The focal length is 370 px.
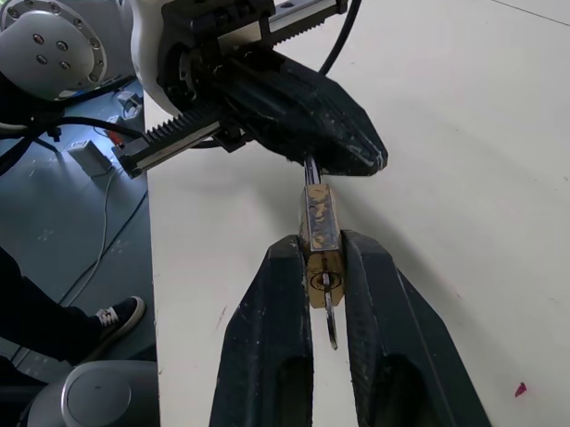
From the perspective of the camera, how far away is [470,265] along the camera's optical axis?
0.600 feet

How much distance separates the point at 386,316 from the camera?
66 millimetres

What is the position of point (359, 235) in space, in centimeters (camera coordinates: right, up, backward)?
(1.9, -0.6, -9.5)

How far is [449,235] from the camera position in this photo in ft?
0.645

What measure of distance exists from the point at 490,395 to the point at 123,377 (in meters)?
0.327

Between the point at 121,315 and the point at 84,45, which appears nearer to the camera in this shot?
the point at 84,45

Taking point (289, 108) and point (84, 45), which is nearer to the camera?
point (289, 108)

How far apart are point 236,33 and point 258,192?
0.128 metres

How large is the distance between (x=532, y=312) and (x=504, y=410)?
0.146 ft

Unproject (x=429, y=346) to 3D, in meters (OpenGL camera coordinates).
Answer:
(0.024, -0.023, -0.062)

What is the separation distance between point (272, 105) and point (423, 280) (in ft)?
0.391

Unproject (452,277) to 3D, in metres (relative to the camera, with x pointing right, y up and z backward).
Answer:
(0.084, -0.032, -0.182)

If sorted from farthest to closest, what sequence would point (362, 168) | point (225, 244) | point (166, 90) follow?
point (225, 244) → point (166, 90) → point (362, 168)

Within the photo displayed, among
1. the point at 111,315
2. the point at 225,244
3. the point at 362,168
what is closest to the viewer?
the point at 362,168

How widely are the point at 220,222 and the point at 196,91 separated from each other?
111mm

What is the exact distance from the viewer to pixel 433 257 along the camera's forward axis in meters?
0.191

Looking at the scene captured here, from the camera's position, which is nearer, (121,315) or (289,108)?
(289,108)

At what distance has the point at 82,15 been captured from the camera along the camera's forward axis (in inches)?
7.50

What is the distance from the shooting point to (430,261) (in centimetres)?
19.1

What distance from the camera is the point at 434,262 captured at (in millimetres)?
189

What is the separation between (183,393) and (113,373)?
0.214 meters

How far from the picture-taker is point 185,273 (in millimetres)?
234

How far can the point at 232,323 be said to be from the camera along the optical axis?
2.72 inches
